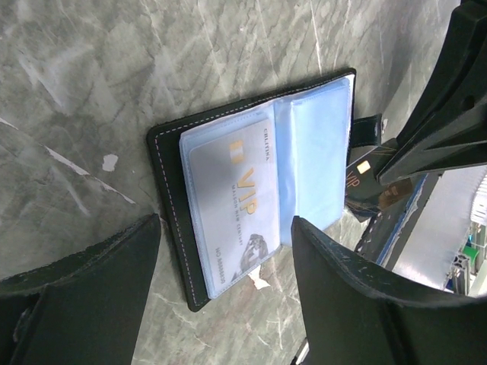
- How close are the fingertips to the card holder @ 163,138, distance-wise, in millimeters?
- 46 millimetres away.
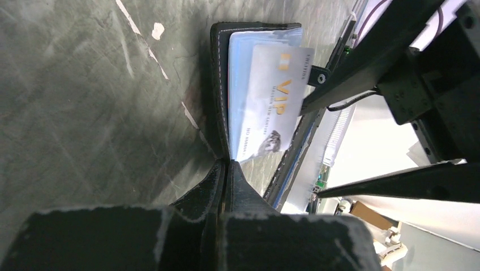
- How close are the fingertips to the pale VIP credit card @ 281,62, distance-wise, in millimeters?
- 75 millimetres away.
